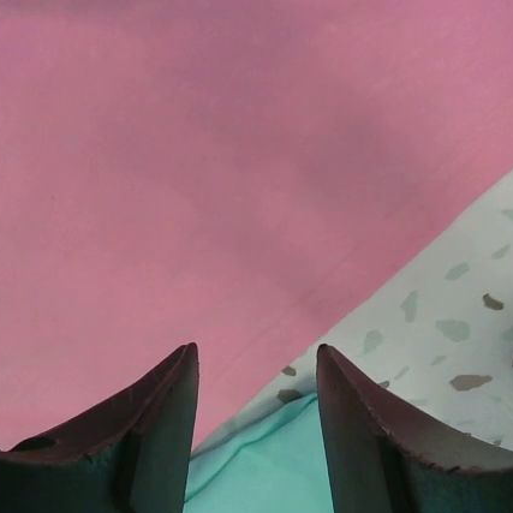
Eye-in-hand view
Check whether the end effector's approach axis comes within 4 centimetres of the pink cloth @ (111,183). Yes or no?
No
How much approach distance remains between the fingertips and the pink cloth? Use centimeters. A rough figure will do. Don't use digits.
Seven centimetres
